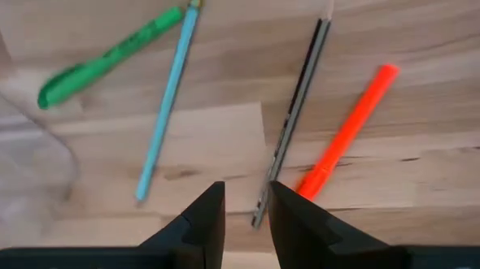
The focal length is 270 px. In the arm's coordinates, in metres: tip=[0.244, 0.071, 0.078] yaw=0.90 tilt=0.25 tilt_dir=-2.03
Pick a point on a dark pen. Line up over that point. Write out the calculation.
Dark pen: at (293, 122)
Where the gripper would land: (270, 123)
Offset right in the image ≈ 0.015 m
Offset up in the image ≈ 0.003 m
Image right, in the arm's axes = (cos(yaw), sin(yaw)) = (cos(0.90), sin(0.90)) = (0.622, 0.783)
Image up, in the arm's axes = (-sin(yaw), cos(yaw)) = (-0.783, 0.622)
Move = offset right × image right + offset up × image up = 0.015 × (0.622, 0.783) + 0.003 × (-0.783, 0.622) = (0.007, 0.014) m
Goal = tip + move = (0.244, 0.071) + (0.007, 0.014) = (0.251, 0.085) m
Length of the move = √(0.007² + 0.014²) = 0.016 m
Lined up to begin with (within 0.02 m)? 0.016 < 0.02, so yes
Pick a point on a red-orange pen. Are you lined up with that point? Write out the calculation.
Red-orange pen: at (346, 133)
Where the gripper would land: (270, 123)
Offset right in the image ≈ 0.051 m
Offset up in the image ≈ -0.003 m
Image right, in the arm's axes = (cos(yaw), sin(yaw)) = (cos(0.90), sin(0.90)) = (0.622, 0.783)
Image up, in the arm's axes = (-sin(yaw), cos(yaw)) = (-0.783, 0.622)
Move = offset right × image right + offset up × image up = 0.051 × (0.622, 0.783) + (-0.003) × (-0.783, 0.622) = (0.034, 0.038) m
Goal = tip + move = (0.244, 0.071) + (0.034, 0.038) = (0.278, 0.109) m
Length of the move = √(0.034² + 0.038²) = 0.051 m
Lined up (within 0.02 m)? 0.051 ≥ 0.02, so no
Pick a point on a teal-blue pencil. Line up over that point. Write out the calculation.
Teal-blue pencil: at (166, 102)
Where the gripper would land: (270, 123)
Offset right in the image ≈ -0.076 m
Offset up in the image ≈ 0.012 m
Image right, in the arm's axes = (cos(yaw), sin(yaw)) = (cos(0.90), sin(0.90)) = (0.622, 0.783)
Image up, in the arm's axes = (-sin(yaw), cos(yaw)) = (-0.783, 0.622)
Move = offset right × image right + offset up × image up = -0.076 × (0.622, 0.783) + 0.012 × (-0.783, 0.622) = (-0.057, -0.052) m
Goal = tip + move = (0.244, 0.071) + (-0.057, -0.052) = (0.187, 0.019) m
Length of the move = √((-0.057)² + (-0.052)²) = 0.077 m
Lined up to begin with (within 0.02 m)? 0.077 ≥ 0.02, so no
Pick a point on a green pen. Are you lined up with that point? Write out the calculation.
Green pen: at (110, 55)
Where the gripper would land: (270, 123)
Offset right in the image ≈ -0.117 m
Offset up in the image ≈ 0.045 m
Image right, in the arm's axes = (cos(yaw), sin(yaw)) = (cos(0.90), sin(0.90)) = (0.622, 0.783)
Image up, in the arm's axes = (-sin(yaw), cos(yaw)) = (-0.783, 0.622)
Move = offset right × image right + offset up × image up = -0.117 × (0.622, 0.783) + 0.045 × (-0.783, 0.622) = (-0.108, -0.064) m
Goal = tip + move = (0.244, 0.071) + (-0.108, -0.064) = (0.136, 0.007) m
Length of the move = √((-0.108)² + (-0.064)²) = 0.126 m
Lined up (within 0.02 m)? 0.126 ≥ 0.02, so no
